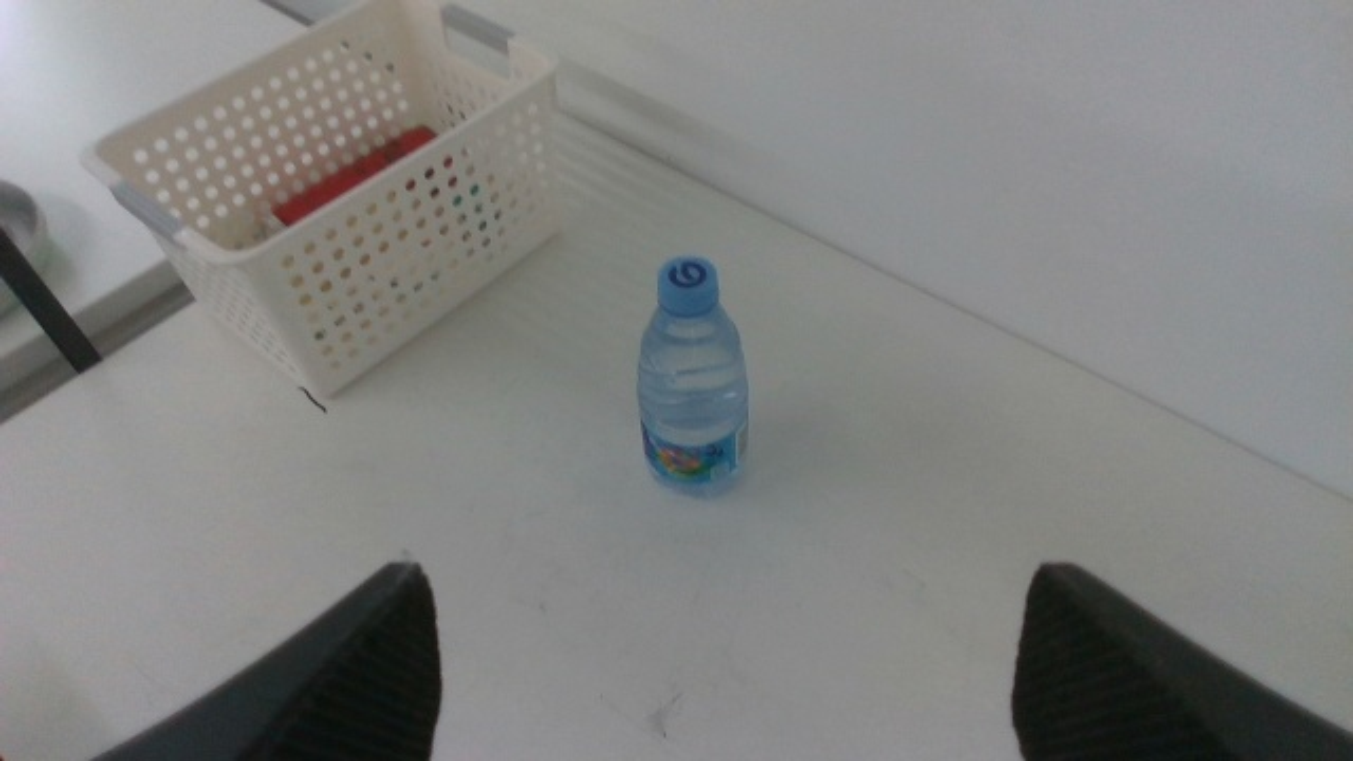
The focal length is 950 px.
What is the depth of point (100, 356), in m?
0.682
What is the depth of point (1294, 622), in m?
0.543
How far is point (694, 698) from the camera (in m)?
0.514
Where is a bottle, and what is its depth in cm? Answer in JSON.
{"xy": [694, 381], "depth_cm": 50.4}
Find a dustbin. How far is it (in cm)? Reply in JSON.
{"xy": [392, 267], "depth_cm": 61.7}
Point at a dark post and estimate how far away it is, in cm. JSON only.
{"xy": [39, 286], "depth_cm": 60.6}
